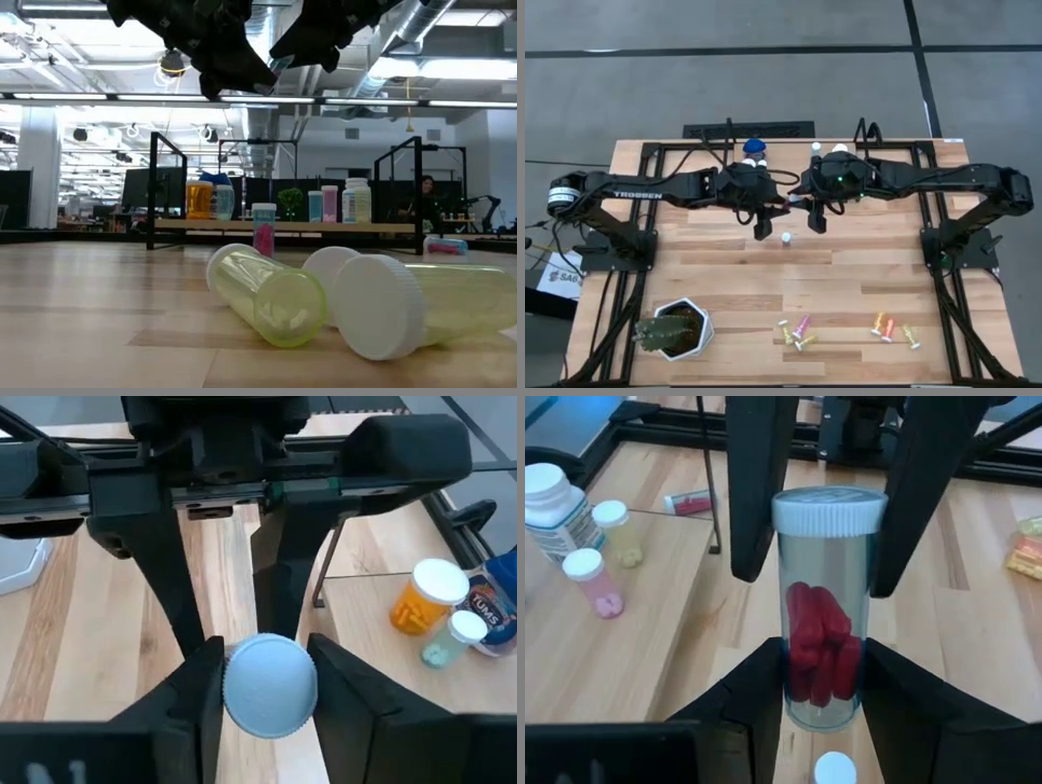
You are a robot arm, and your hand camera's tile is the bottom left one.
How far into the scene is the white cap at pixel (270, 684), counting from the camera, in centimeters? approx. 9.0 centimeters
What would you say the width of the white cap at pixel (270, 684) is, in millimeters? approx. 24 millimeters
